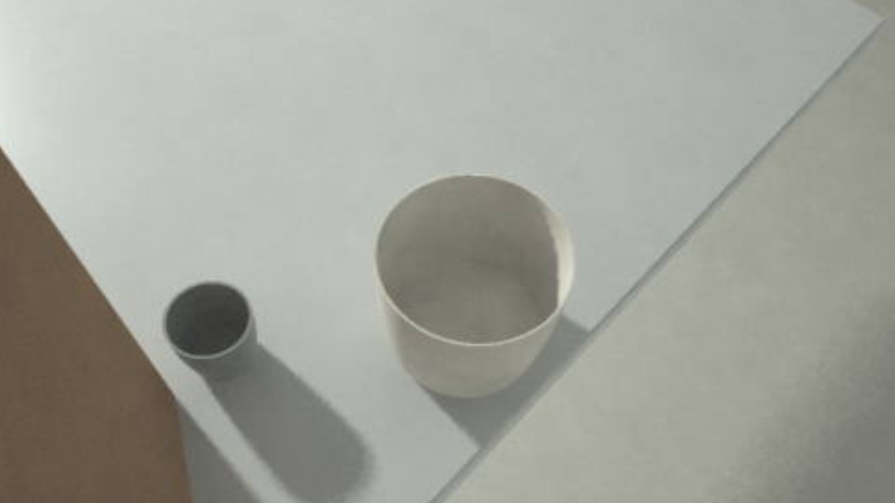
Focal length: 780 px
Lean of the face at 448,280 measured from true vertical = 90 deg
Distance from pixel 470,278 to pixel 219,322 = 0.156 metres
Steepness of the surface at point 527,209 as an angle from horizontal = 89 deg
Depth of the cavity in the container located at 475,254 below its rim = 0.080 metres
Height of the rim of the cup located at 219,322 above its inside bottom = 0.044 metres
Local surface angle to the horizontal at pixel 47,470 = 90 deg
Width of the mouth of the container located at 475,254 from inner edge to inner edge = 0.104 metres
